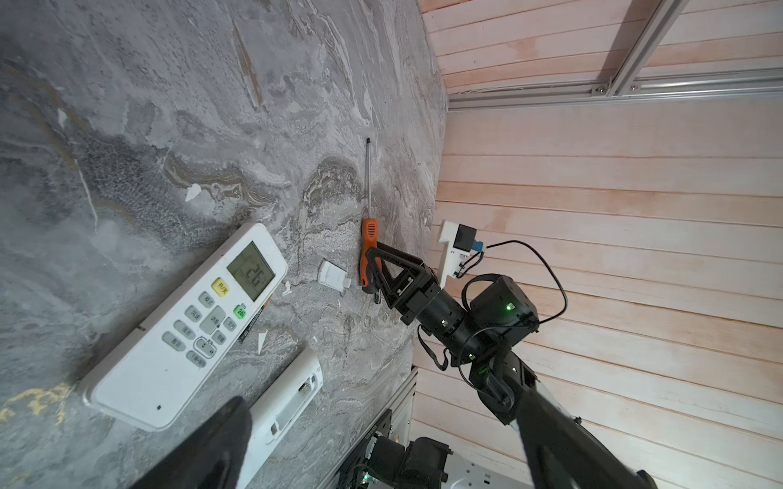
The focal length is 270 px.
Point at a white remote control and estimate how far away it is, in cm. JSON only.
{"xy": [145, 381], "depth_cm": 15.4}
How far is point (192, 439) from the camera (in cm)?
7.5
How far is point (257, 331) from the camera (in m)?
0.244
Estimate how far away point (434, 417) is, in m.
0.812
